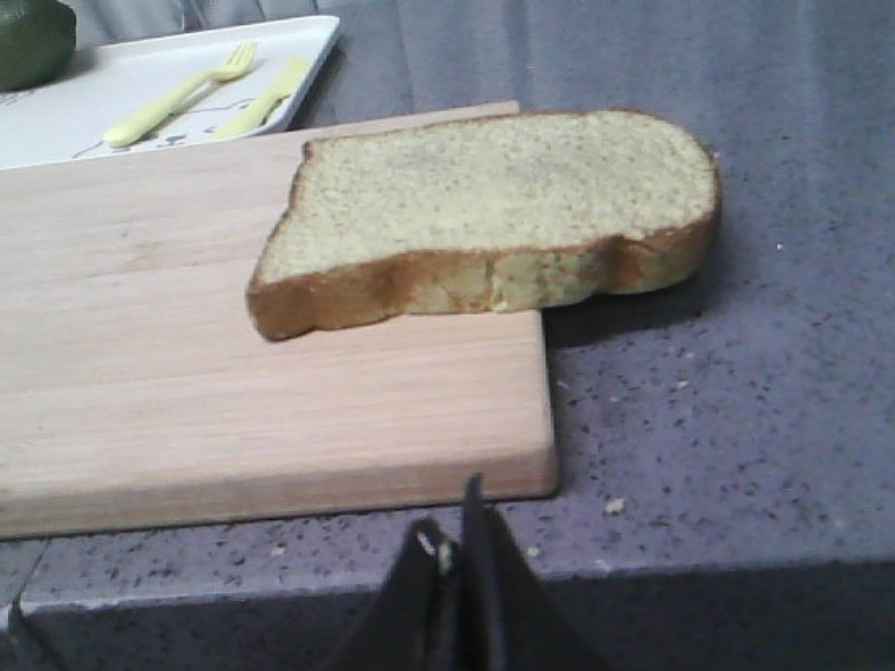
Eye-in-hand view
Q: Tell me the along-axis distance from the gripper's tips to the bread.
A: 14.7 centimetres
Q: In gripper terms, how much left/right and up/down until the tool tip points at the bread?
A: right: 1.0 centimetres, up: 3.1 centimetres
